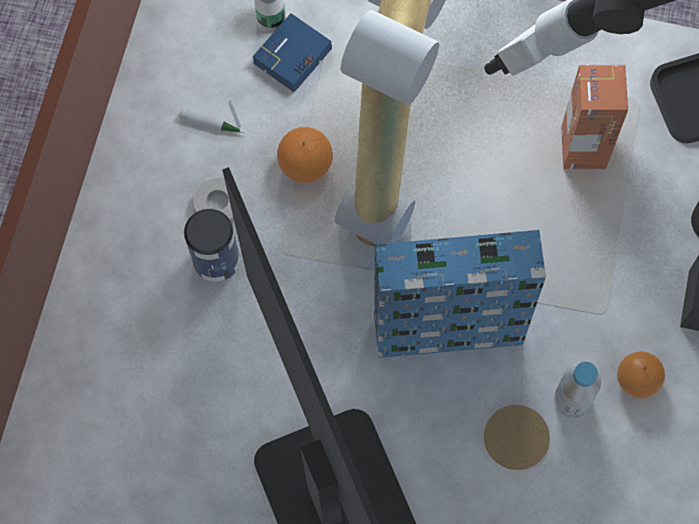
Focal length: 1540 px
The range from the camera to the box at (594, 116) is 2.04 m.
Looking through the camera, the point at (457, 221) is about 2.19 m away.
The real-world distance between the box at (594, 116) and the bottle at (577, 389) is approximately 0.36 m.
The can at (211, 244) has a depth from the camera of 2.05 m.
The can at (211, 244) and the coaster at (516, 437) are 0.49 m apart.
